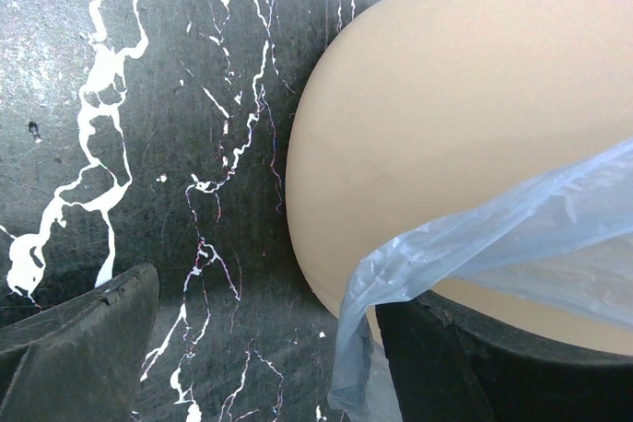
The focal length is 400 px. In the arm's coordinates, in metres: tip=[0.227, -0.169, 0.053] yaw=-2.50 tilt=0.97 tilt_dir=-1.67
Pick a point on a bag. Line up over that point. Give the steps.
Bag: pixel (404, 267)
Going straight down, the gripper lands at: (199, 249)
Gap right in the image ≈ 0.015 m
Gap up in the image ≈ 0.010 m, ignoring height (the point only appears below the landing spot because of the viewpoint)
Image right, in the arm's axes = (cos(yaw), sin(yaw)) = (cos(-2.50), sin(-2.50)) = (-0.801, -0.598)
Image up, in the arm's axes = (-sin(yaw), cos(yaw)) = (0.598, -0.801)
Move = gap right * image right + gap up * image up = 0.015 * (-0.801, -0.598) + 0.010 * (0.598, -0.801) = (-0.006, -0.017) m
Goal = tip + move = (0.227, -0.169) + (-0.006, -0.017) = (0.221, -0.186) m
Distance to move = sqrt((-0.006)^2 + (-0.017)^2) = 0.018 m
Lined up before the move (within 0.02 m)? 0.018 < 0.02, so yes
